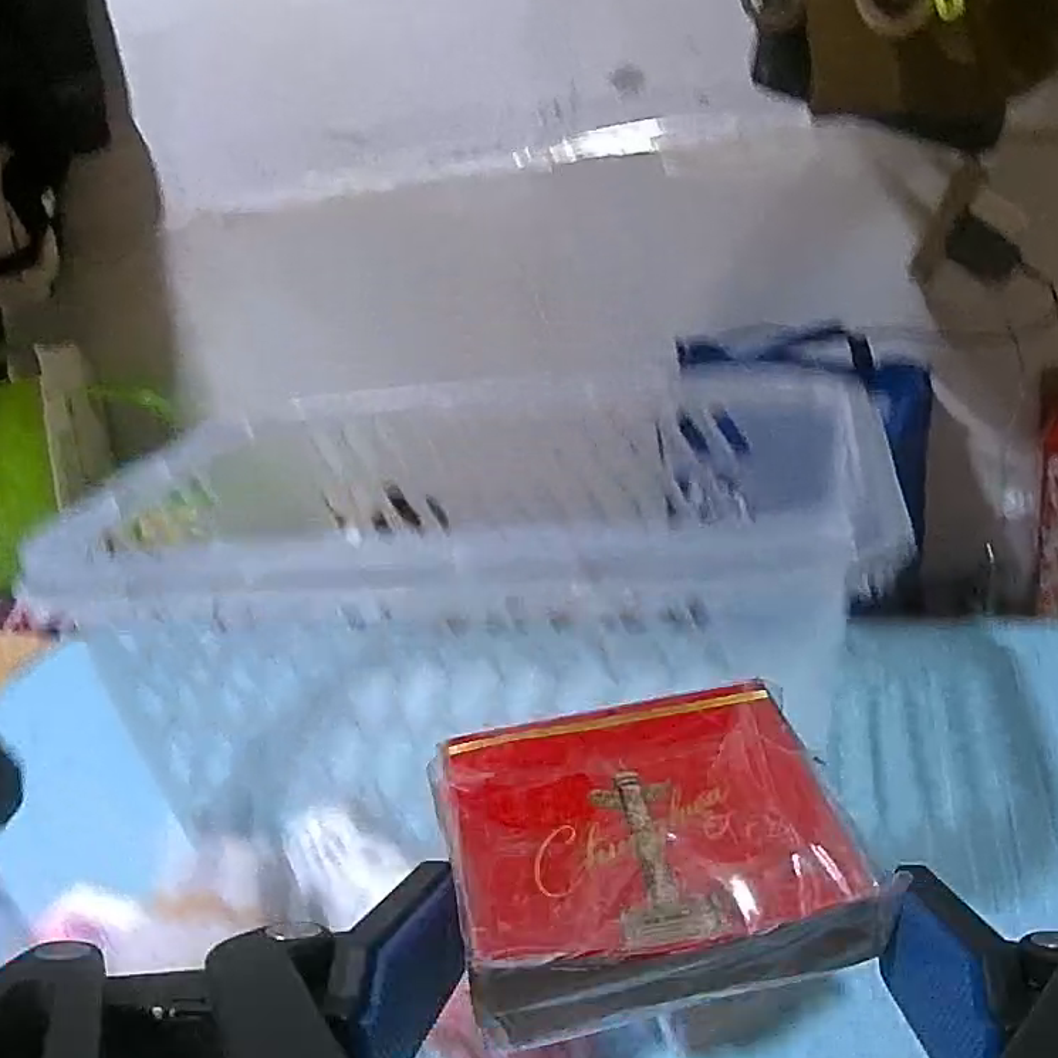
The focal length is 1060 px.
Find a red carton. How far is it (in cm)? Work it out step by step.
Pixel: (644, 857)
Endpoints: (461, 897), (846, 824)
Apparent size = √((846 - 461)² + (897 - 824)²) = 392 px
Real size ≈ 5.2 cm
Depth = focal length × real size / apparent size = 1060 × 5.2 / 392 = 14.1 cm
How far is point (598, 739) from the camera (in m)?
0.157
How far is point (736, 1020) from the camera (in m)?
0.278
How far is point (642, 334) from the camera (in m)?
1.095
